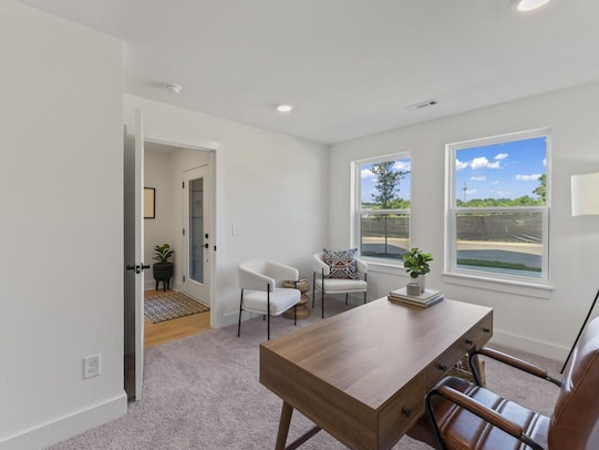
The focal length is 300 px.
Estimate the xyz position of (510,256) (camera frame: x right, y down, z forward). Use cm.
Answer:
(212, 32, 318)

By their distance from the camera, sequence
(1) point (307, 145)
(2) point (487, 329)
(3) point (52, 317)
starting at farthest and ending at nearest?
(1) point (307, 145)
(2) point (487, 329)
(3) point (52, 317)

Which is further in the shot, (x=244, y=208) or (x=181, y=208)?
(x=181, y=208)

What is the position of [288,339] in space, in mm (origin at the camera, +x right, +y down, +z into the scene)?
(-58, 553, 1464)

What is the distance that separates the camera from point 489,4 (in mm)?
1622

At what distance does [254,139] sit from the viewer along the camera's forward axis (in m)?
3.66

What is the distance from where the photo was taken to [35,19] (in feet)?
5.04

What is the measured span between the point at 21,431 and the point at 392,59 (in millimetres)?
3155

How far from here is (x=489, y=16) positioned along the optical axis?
5.60 ft

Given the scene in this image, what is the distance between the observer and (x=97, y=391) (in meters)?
1.78

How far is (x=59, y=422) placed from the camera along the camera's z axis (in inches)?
64.4

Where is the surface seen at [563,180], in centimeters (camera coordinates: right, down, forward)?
(227, -39, 276)

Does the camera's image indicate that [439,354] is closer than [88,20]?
Yes

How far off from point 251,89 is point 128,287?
202 centimetres

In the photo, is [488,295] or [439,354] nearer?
[439,354]

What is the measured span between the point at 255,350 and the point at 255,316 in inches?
35.6

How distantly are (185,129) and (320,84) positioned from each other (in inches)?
55.9

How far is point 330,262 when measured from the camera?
4.08 m

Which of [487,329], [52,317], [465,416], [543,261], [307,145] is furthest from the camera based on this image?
[307,145]

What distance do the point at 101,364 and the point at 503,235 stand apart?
3.66m

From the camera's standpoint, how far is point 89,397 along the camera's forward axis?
5.74 ft

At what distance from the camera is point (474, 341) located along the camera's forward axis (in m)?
1.73

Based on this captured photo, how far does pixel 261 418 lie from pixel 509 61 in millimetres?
2946
